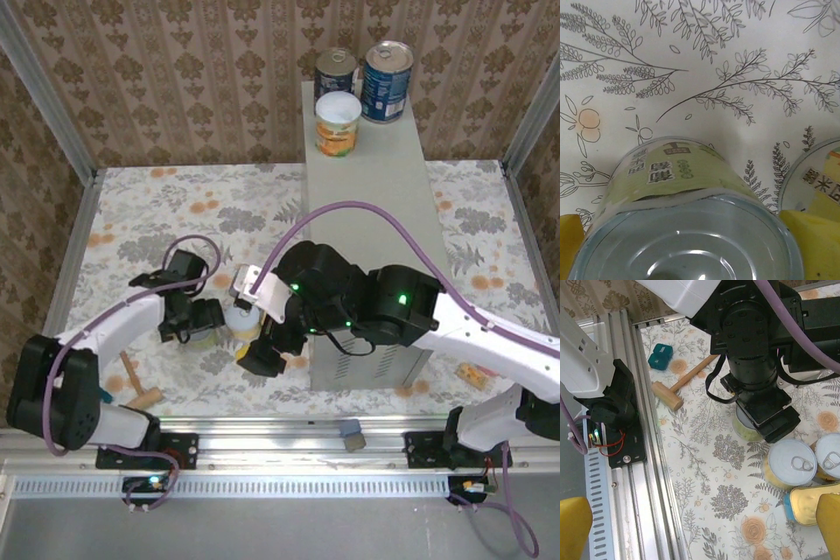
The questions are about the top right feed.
From the fingertips, how would one move along the gripper's axes to arrive at the green-yellow labelled can at pixel (679, 176) in millimeters?
0mm left, then 31mm up, then 10mm back
